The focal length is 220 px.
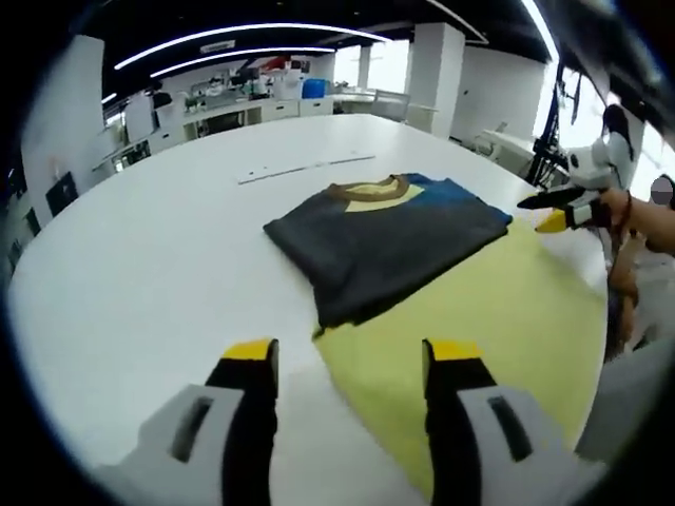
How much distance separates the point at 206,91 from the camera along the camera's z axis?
3.57m

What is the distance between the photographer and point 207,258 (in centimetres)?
21.0

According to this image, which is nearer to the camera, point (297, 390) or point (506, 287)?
point (297, 390)

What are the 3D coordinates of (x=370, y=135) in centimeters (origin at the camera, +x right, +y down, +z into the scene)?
(7.3, -35.8, 63.6)

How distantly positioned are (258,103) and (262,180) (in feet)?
7.14

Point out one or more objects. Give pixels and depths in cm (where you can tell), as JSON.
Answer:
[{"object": "white table", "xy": [137, 264]}, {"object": "folded T-shirt", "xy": [385, 236], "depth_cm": 24.3}, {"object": "thin pale strip", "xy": [306, 169], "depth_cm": 39.4}, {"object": "yellow template sheet", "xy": [506, 316], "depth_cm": 17.1}]

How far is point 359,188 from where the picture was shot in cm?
33.1

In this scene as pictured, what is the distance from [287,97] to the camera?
1.91 m

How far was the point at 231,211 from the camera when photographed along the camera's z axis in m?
0.28

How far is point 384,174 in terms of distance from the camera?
1.292 feet

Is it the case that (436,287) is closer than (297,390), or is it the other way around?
(297,390)

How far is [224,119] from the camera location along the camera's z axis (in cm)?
230.9

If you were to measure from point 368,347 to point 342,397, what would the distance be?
42mm

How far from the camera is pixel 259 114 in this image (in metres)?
1.82

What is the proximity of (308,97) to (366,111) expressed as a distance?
990mm

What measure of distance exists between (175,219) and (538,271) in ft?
1.74

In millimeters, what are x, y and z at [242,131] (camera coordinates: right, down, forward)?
(-399, -445, 689)

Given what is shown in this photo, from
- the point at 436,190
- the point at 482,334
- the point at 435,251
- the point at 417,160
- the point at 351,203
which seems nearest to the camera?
the point at 482,334
